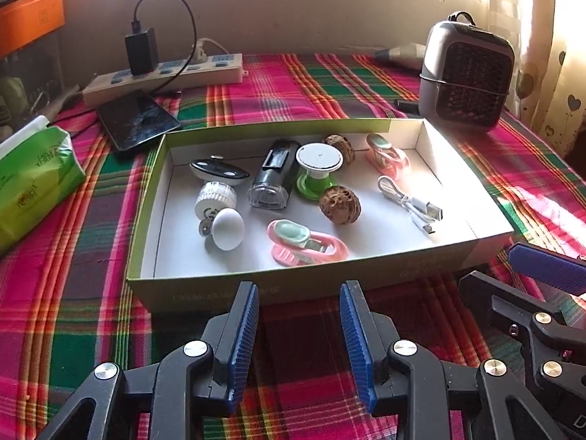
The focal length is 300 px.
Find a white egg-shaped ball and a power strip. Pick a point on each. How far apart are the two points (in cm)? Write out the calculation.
White egg-shaped ball: pixel (228, 223), depth ≈ 19.1 cm
Power strip: pixel (220, 69), depth ≈ 35.1 cm
Difference across the image ≈ 19.9 cm
Depth difference = 35.1 - 19.1 = 16.0 cm
Straight-line distance = √(difference across the image² + depth difference²) = √(19.9² + 16.0²) = 25.5 cm
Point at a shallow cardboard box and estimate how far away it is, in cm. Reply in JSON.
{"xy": [475, 225], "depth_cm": 21.3}
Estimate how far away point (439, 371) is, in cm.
6.2
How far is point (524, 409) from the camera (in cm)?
4.4
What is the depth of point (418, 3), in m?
0.502
